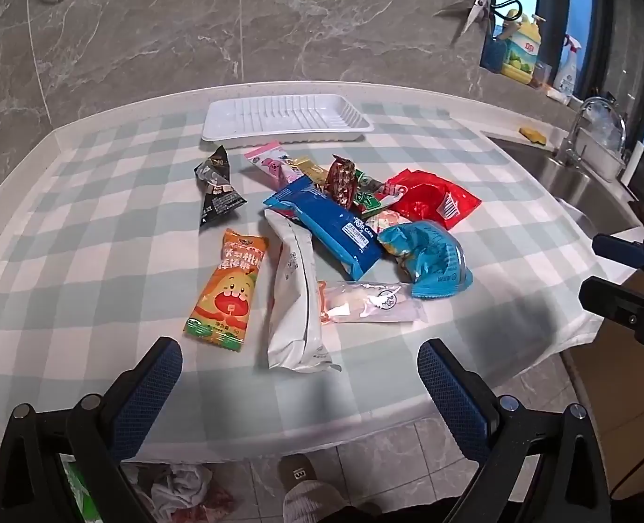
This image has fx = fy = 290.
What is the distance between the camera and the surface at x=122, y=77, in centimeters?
44.0 centimeters
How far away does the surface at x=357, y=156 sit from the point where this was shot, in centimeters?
46.6 centimeters
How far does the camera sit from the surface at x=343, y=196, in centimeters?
32.3 centimeters
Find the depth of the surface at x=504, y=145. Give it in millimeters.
831 millimeters
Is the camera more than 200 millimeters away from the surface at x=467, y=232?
yes
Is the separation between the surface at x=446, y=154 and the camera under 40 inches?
yes
